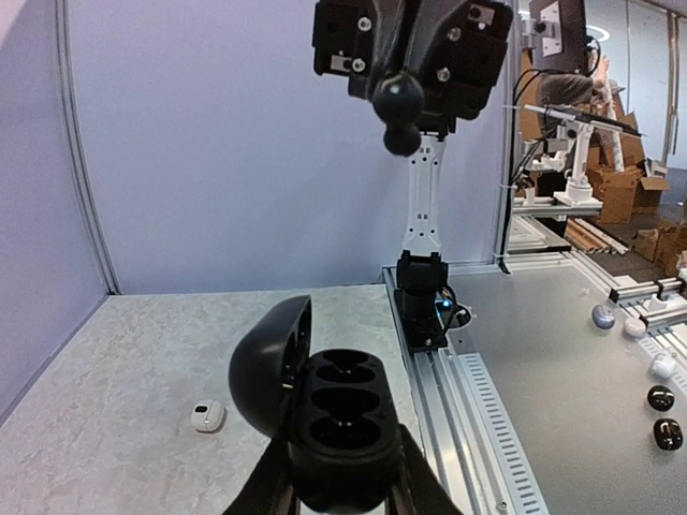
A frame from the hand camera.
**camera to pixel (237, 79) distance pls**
27.2 inches

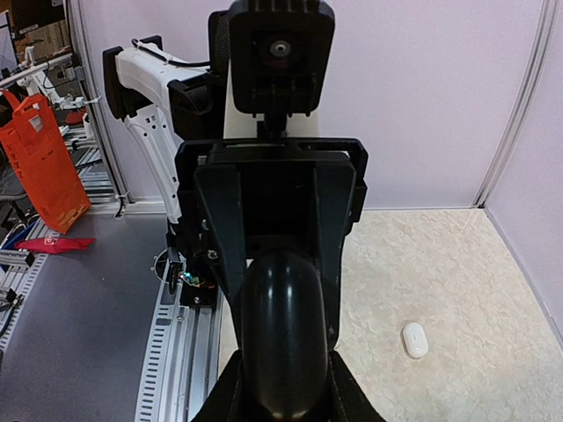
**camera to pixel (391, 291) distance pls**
21.6 inches

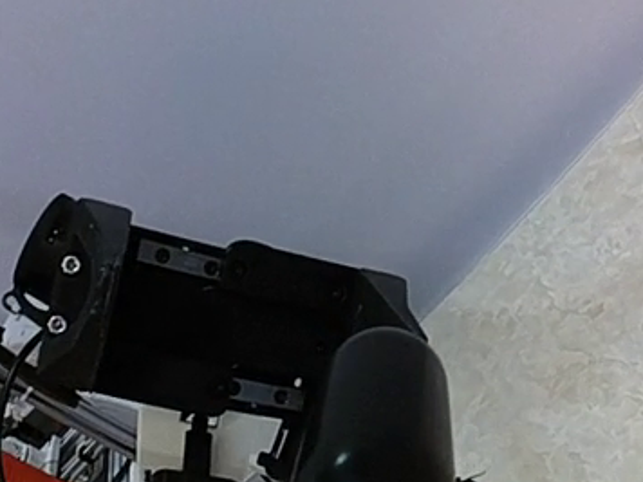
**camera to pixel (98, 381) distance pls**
8.2 inches

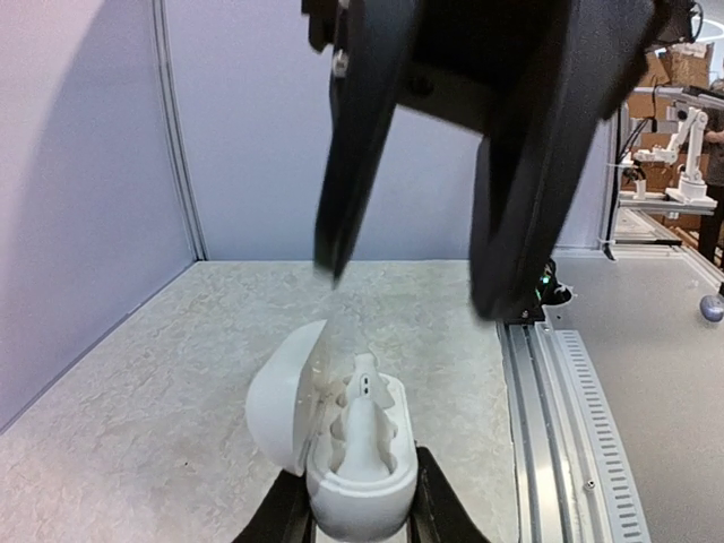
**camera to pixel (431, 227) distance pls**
33.4 inches

